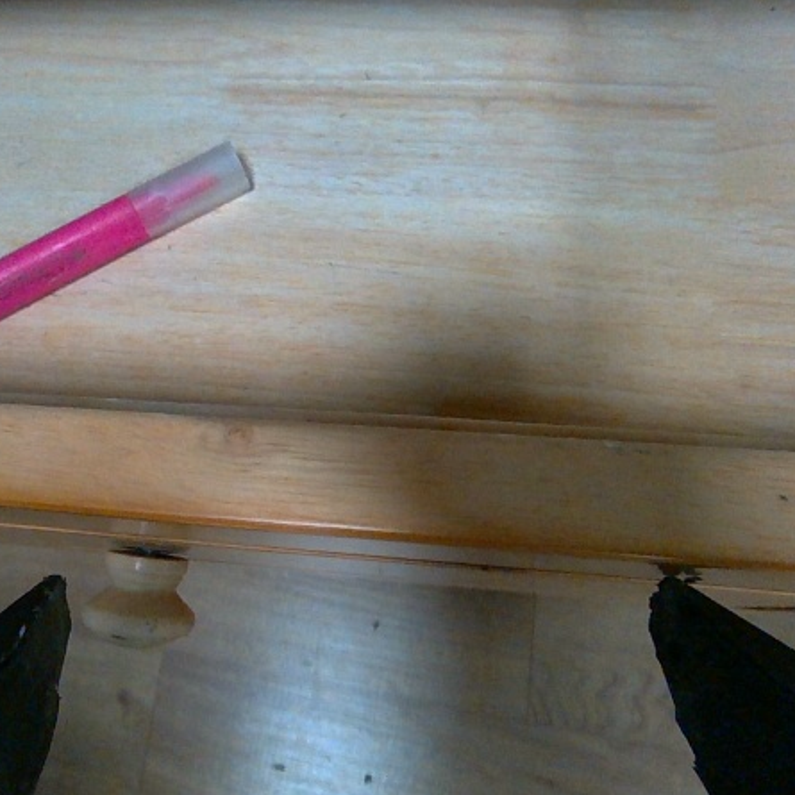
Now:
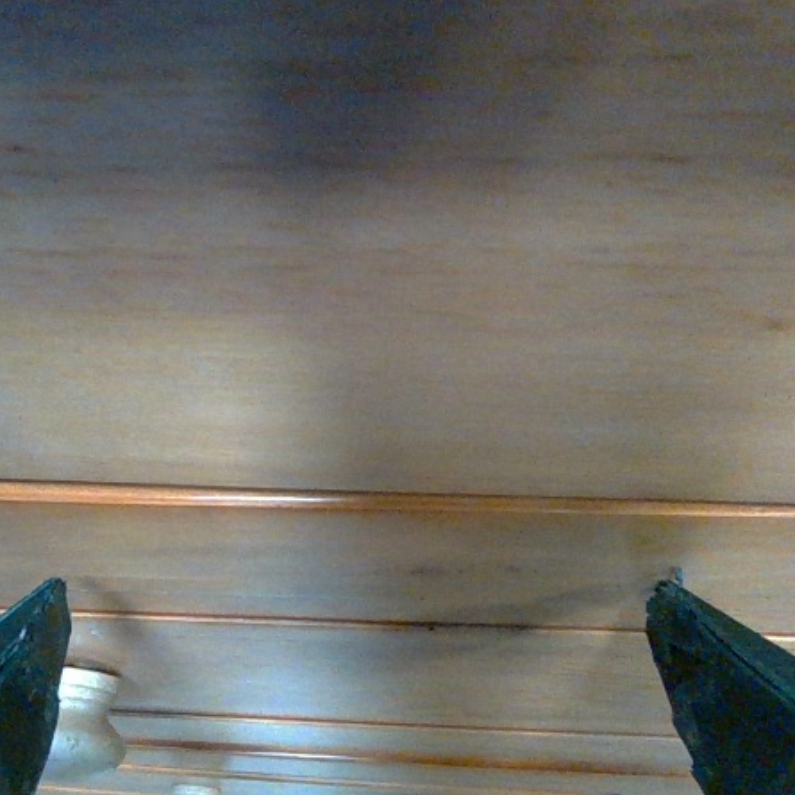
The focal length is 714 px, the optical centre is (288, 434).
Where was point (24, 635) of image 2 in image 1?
on the gripper
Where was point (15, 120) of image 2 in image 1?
out of view
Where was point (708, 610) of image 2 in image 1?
on the gripper
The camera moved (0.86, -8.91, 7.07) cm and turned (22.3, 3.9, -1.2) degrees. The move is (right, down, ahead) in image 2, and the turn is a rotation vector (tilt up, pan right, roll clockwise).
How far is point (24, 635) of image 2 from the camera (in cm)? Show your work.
Match in image 1: it moves with the camera, so can't triangulate
Depth by eye ≈ 8.2 cm
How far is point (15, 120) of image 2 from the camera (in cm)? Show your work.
Match in image 1: out of view, so can't triangulate
Depth by eye ≈ 5.4 cm
